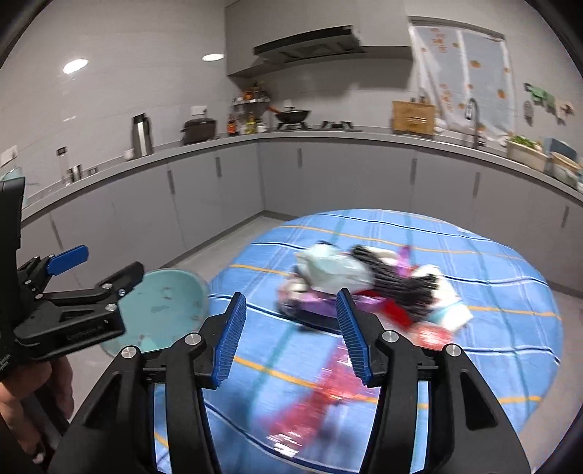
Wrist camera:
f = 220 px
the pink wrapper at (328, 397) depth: 16 centimeters
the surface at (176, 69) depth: 138 centimeters
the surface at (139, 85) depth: 119 centimeters
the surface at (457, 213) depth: 112 centimeters
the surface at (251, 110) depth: 213 centimeters
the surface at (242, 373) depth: 19 centimeters
